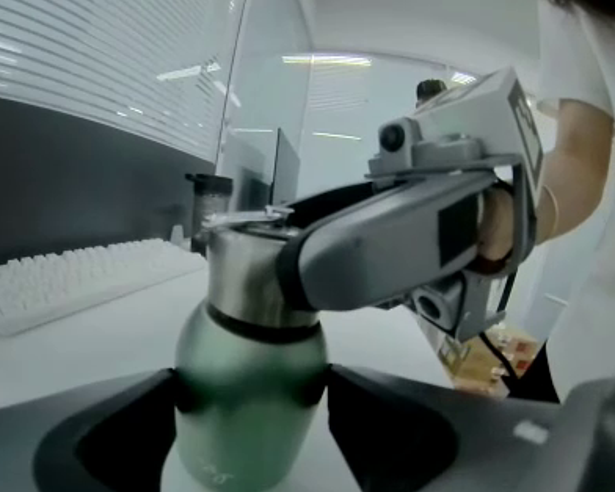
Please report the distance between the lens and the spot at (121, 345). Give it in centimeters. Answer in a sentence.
The distance from the camera to the spot at (121, 345) is 15.7 cm.
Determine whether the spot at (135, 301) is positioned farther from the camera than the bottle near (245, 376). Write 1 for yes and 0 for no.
1
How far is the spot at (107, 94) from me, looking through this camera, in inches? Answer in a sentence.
The spot at (107, 94) appears at a camera distance of 11.1 in.
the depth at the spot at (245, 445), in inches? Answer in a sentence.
The spot at (245, 445) sits 3.5 in from the camera.
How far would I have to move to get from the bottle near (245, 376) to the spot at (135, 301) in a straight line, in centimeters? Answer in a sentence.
distance from the bottle near (245, 376) to the spot at (135, 301) is roughly 23.9 cm
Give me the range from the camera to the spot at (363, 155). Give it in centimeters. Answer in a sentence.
The spot at (363, 155) sits 184.5 cm from the camera.
